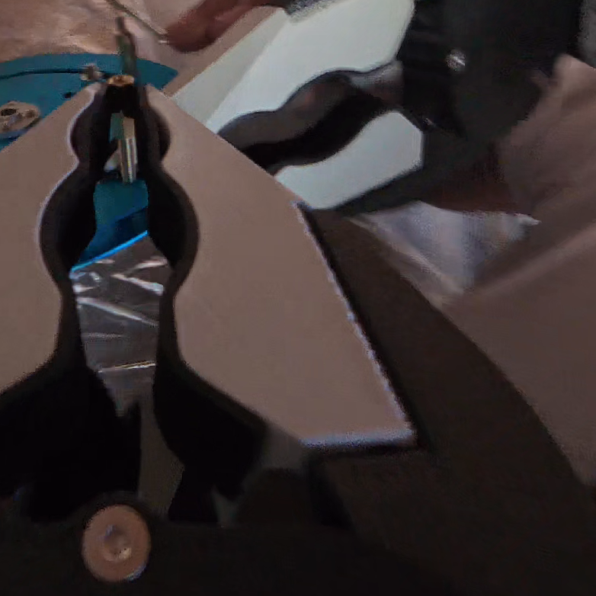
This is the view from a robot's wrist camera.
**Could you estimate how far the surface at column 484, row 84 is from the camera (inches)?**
around 8.2 inches

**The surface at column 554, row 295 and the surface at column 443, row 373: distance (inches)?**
around 11.2 inches

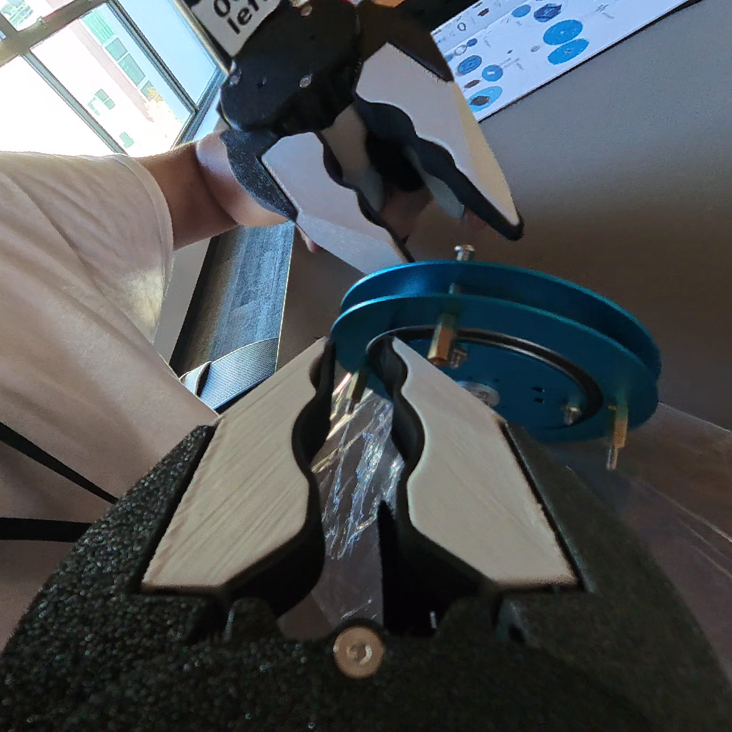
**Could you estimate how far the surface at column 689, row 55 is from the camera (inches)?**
around 12.5 inches

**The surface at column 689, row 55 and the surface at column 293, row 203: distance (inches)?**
around 13.5 inches

